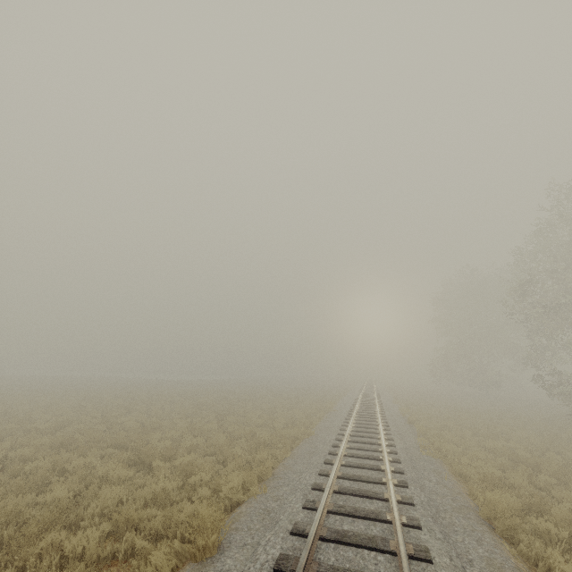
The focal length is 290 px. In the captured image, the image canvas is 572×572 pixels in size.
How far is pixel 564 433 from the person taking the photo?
16.5m

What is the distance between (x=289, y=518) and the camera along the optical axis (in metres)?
6.09

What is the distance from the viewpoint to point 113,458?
9836 millimetres

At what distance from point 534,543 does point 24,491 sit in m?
12.1

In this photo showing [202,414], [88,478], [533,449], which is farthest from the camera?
[202,414]

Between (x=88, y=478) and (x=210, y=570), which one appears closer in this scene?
(x=210, y=570)

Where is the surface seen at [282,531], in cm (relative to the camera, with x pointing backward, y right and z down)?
(-562, -6, 483)

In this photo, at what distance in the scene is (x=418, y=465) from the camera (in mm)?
10227

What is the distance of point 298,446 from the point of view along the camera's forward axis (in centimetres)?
1224

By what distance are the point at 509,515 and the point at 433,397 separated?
1315 inches

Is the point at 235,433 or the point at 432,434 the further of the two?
the point at 432,434

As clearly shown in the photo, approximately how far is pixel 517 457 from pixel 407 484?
6.97 m

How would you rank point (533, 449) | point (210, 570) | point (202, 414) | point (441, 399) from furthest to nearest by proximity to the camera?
point (441, 399), point (202, 414), point (533, 449), point (210, 570)

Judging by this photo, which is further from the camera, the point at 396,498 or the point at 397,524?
the point at 396,498

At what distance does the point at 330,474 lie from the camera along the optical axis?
848 cm

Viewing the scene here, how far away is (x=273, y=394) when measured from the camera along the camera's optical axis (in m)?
30.8

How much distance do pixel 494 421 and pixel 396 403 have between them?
8.58 m

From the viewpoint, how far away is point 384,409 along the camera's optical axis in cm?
2216

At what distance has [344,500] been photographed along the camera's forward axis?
6.98 meters

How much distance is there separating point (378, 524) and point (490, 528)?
9.34ft

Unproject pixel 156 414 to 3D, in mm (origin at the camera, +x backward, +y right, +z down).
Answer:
(-17594, -7945, 7890)
